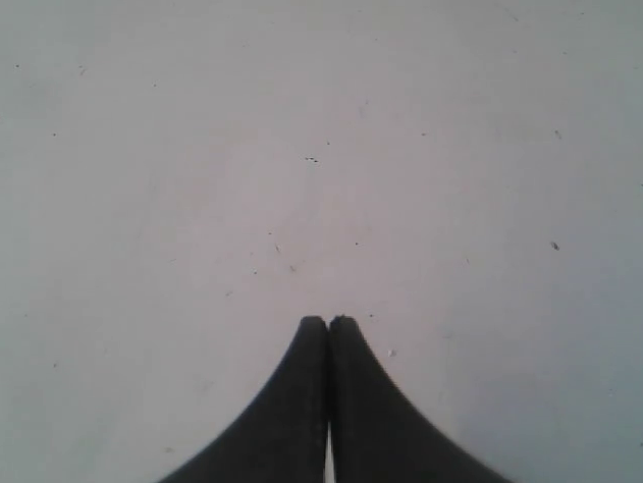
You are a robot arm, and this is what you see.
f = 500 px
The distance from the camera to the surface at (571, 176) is 244 mm.
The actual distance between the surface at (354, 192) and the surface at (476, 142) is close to 72 mm.
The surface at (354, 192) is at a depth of 265 mm.
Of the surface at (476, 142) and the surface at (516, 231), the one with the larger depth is the surface at (476, 142).
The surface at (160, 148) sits 318 mm from the camera.
